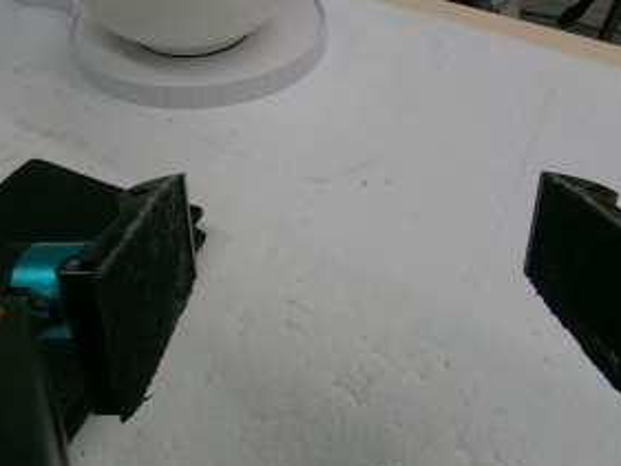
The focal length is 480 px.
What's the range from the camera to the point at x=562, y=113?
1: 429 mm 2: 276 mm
2
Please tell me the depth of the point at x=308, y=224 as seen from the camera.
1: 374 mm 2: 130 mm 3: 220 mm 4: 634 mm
3
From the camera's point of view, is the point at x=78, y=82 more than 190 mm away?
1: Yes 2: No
1
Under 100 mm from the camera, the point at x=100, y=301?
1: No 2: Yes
2
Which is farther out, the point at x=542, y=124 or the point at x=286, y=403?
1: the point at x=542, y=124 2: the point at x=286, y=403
1
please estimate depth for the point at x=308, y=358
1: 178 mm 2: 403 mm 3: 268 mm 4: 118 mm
1
